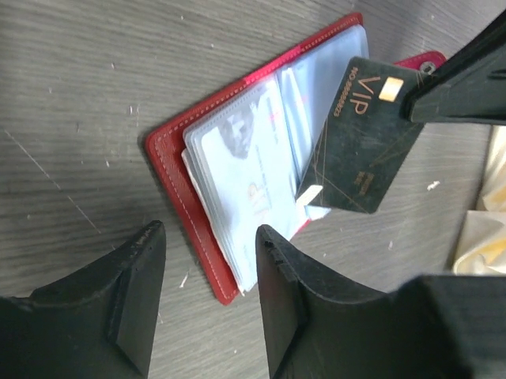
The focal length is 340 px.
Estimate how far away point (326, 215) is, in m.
0.24
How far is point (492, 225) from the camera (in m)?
0.43
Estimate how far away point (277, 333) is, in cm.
9.0
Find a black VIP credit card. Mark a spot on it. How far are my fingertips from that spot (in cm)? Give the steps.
Where the fingertips would meet: pixel (208, 232), depth ≈ 14.9 cm
Black VIP credit card: pixel (368, 134), depth ≈ 18.2 cm
Forward = object depth - fingertip depth = 18.2 - 14.9 = 3.3 cm
Right of the fingertips ≈ 8.5 cm
Down from the fingertips ≈ -4.8 cm
Total distance = √(forward² + right² + down²) = √(3.3² + 8.5² + (-4.8)²) = 10.3 cm
